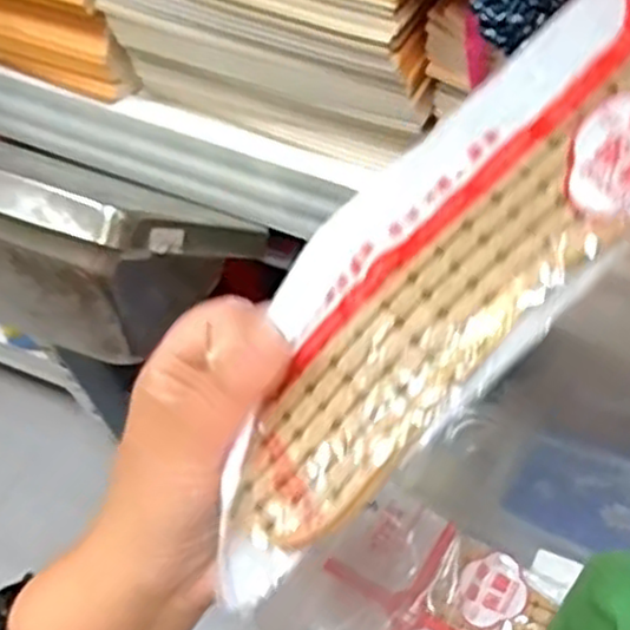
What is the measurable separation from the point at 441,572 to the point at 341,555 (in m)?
0.065

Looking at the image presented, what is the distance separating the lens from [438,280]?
0.950 feet

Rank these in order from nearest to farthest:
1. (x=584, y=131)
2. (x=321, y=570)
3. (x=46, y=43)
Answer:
(x=584, y=131), (x=321, y=570), (x=46, y=43)

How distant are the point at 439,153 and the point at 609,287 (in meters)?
0.154

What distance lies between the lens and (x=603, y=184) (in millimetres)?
268

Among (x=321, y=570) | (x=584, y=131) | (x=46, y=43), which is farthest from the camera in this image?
(x=46, y=43)

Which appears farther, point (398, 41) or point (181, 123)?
point (181, 123)

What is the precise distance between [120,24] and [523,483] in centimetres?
48.8

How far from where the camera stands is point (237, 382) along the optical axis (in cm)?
30.6

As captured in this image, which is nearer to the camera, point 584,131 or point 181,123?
point 584,131

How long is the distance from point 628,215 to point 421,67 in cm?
20.2

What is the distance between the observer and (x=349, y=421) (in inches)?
11.32

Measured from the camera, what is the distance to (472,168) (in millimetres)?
300

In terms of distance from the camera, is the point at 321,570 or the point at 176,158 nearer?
the point at 321,570

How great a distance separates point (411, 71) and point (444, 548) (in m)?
0.279

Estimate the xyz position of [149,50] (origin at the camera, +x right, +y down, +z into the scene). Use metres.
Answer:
(-0.089, -0.148, 0.536)

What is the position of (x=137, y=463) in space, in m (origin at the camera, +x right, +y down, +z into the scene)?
(-0.064, 0.056, 0.329)

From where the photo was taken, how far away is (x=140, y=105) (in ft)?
1.851

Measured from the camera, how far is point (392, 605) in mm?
509

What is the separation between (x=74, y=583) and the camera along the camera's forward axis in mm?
334

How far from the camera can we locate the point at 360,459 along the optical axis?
0.277m

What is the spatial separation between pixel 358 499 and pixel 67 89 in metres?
0.400

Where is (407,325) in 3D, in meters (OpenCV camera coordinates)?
(0.032, 0.004, 0.288)
